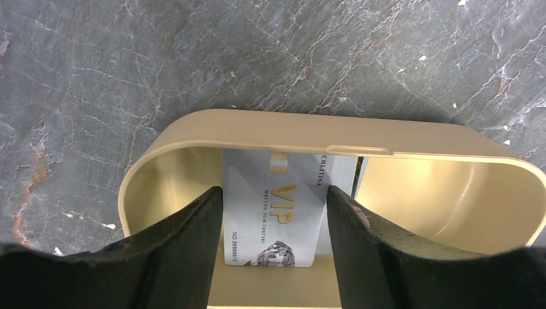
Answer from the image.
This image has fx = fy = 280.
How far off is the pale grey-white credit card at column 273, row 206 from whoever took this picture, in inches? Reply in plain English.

Relative to the camera, the pale grey-white credit card at column 273, row 206 sits at a depth of 5.8 in.

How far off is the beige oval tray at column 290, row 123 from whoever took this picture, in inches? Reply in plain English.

Relative to the camera, the beige oval tray at column 290, row 123 sits at a depth of 4.9 in.

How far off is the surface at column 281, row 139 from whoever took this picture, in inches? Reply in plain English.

Relative to the camera, the surface at column 281, row 139 sits at a depth of 4.2 in.

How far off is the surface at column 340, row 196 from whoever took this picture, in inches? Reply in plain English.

Relative to the camera, the surface at column 340, row 196 sits at a depth of 4.8 in.

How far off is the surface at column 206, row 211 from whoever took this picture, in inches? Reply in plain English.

Relative to the camera, the surface at column 206, row 211 sits at a depth of 4.3 in.

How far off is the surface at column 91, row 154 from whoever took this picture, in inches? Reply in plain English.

Relative to the camera, the surface at column 91, row 154 sits at a depth of 5.9 in.

